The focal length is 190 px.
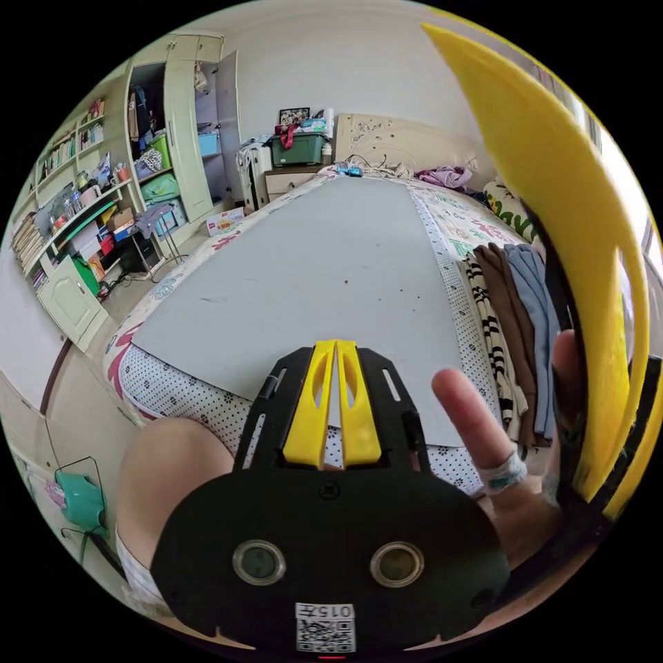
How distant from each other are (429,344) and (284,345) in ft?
0.677

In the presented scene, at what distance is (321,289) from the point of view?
1.089ft

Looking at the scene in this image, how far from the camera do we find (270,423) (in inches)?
2.76

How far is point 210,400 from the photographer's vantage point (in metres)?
0.217

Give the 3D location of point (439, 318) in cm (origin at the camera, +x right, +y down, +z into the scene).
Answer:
(17.7, -3.3, 29.9)

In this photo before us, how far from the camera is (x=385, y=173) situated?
1.476 metres

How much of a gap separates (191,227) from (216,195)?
3.046ft

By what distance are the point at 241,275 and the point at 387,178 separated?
192.1 centimetres

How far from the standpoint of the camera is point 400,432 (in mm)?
67

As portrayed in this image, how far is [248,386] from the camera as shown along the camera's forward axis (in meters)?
0.222

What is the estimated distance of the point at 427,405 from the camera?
0.687 ft

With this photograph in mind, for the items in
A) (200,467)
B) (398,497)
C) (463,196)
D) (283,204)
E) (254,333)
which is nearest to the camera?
(398,497)

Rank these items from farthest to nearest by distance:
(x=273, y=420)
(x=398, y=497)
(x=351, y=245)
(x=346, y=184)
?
(x=346, y=184) → (x=351, y=245) → (x=273, y=420) → (x=398, y=497)

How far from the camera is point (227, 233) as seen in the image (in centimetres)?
57.4

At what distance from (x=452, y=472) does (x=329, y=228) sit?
1.975 ft

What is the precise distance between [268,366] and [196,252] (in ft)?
1.729

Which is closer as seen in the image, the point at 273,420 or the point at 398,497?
the point at 398,497

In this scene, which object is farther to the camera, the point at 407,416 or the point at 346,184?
the point at 346,184

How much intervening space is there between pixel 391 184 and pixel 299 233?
1.239 metres

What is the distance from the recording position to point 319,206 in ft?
2.182

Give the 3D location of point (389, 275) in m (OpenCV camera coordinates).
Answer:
(0.110, -0.126, 0.367)

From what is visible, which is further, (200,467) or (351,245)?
(351,245)

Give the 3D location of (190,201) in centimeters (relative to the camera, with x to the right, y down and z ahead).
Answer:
(-196.4, -185.7, 178.0)
